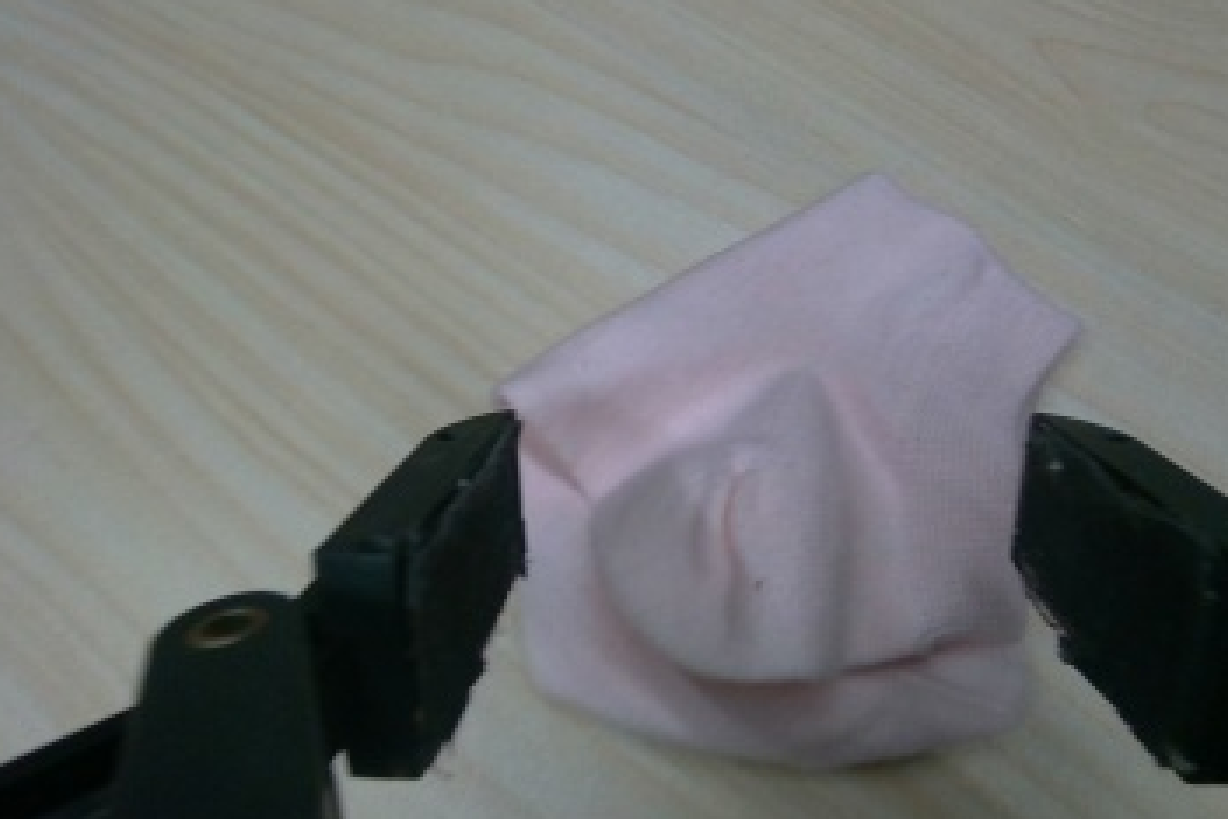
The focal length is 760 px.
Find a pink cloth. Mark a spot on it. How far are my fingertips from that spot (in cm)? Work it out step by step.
Where the fingertips would meet: pixel (762, 456), depth ≈ 11.2 cm
Pink cloth: pixel (778, 421), depth ≈ 11.8 cm
Forward = object depth - fingertip depth = 11.8 - 11.2 = 0.6 cm
Right of the fingertips ≈ 0.3 cm
Down from the fingertips ≈ -0.5 cm
Total distance = √(forward² + right² + down²) = √(0.6² + 0.3² + (-0.5)²) = 0.8 cm
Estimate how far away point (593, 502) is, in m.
0.132
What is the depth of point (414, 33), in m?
0.174
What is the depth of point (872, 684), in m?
0.116
